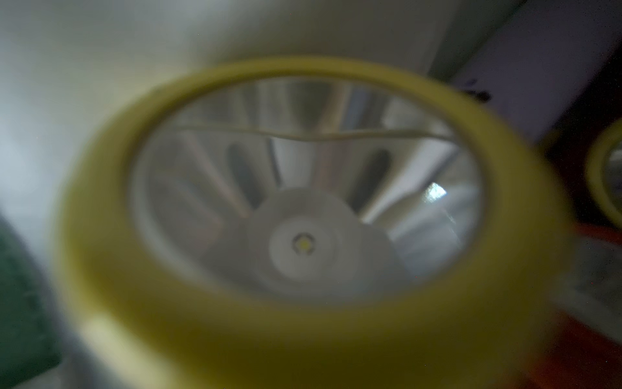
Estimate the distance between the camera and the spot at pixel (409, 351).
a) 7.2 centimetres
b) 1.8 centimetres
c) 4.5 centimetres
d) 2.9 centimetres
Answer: a
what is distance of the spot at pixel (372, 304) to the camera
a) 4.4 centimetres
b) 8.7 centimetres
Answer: b
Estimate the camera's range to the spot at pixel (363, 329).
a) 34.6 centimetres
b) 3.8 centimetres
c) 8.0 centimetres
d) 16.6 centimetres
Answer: c
